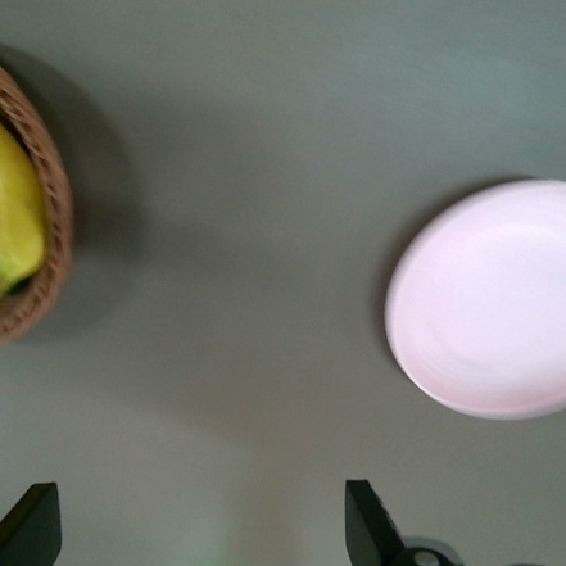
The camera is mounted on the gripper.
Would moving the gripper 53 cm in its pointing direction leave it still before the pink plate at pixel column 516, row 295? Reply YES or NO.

NO

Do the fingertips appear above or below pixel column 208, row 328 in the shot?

Below

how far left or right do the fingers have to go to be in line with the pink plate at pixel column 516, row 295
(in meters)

Right 0.24 m

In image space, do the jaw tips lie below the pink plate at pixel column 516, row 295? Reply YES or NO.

YES

